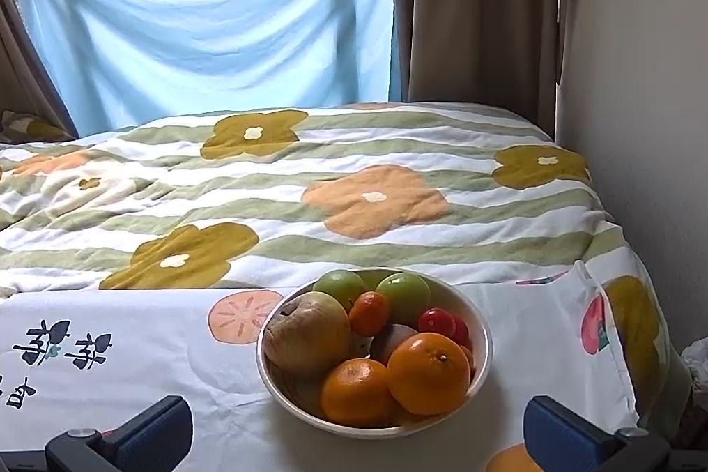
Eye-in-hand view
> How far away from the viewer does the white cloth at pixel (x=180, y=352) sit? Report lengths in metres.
0.483
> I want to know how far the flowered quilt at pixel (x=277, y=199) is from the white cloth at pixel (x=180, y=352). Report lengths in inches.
24.6
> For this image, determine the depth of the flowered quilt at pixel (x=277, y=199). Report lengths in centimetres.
106.3
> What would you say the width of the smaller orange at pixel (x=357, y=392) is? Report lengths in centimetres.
5.3
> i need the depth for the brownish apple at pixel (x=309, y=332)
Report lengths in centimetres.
40.3
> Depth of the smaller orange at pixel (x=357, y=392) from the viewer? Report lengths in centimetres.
37.6
